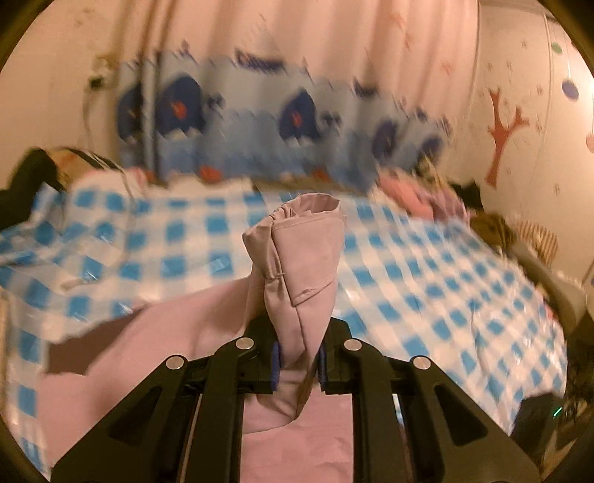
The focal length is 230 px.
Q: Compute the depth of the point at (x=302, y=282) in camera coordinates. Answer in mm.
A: The point at (x=302, y=282) has a depth from the camera of 87 millimeters.
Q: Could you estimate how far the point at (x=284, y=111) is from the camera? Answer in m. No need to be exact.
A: The z-distance from the camera to the point at (x=284, y=111) is 0.78 meters.
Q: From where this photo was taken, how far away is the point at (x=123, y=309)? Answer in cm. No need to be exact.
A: The point at (x=123, y=309) is at a depth of 35 centimeters.
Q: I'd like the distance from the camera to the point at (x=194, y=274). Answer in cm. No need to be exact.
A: The point at (x=194, y=274) is at a depth of 48 centimeters.
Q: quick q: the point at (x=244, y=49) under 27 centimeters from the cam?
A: nope
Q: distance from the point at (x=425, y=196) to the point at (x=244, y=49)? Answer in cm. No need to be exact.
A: From the point at (x=425, y=196) to the point at (x=244, y=49) it is 97 centimeters.
